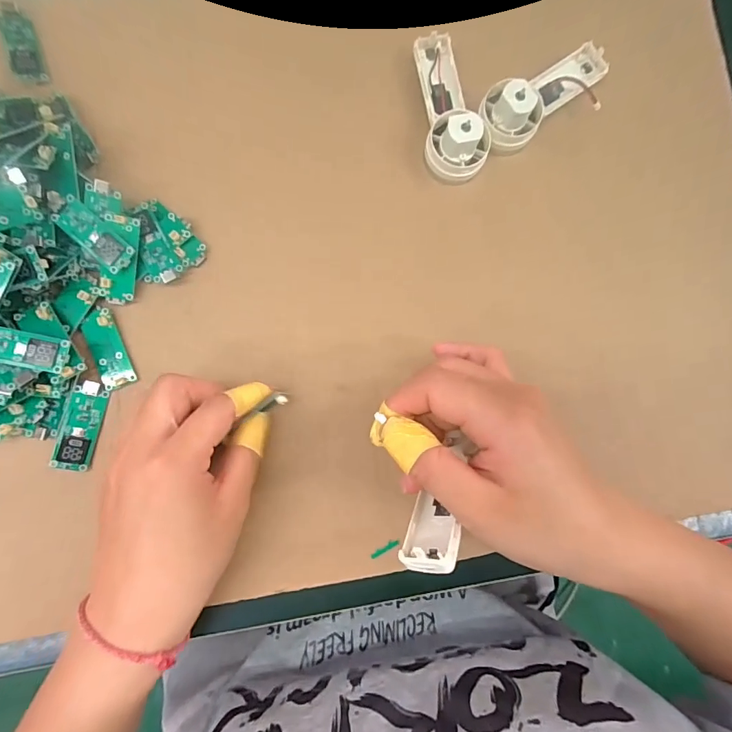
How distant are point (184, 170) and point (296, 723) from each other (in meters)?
0.32

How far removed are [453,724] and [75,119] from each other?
15.37 inches

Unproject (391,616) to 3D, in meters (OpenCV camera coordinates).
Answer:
(0.018, 0.171, 0.282)

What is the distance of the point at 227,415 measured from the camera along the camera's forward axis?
0.21m

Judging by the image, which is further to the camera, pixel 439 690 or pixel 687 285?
pixel 687 285

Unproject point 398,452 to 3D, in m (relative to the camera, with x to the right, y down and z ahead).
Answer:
(0.014, 0.036, 0.174)

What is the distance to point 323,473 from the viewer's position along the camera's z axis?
0.832 feet

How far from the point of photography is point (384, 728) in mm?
189

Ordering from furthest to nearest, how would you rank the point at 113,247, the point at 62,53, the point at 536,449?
1. the point at 62,53
2. the point at 113,247
3. the point at 536,449

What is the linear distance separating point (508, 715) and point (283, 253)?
0.888ft

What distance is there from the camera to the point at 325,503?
25.2 centimetres

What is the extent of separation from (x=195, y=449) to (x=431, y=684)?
0.17 m

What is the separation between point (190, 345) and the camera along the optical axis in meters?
0.26

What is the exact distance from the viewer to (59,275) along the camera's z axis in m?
0.24

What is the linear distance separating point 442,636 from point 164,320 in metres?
0.28

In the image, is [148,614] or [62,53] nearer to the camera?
[148,614]

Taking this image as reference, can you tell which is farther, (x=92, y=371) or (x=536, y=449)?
(x=92, y=371)

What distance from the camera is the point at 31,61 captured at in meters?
0.26

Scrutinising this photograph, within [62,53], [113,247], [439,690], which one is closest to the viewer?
[439,690]

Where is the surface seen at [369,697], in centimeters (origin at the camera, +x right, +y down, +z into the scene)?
(0.2, 16.5, 20.6)

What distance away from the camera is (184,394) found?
8.32 inches

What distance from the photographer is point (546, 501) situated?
16.2 centimetres

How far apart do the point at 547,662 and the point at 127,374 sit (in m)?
0.28
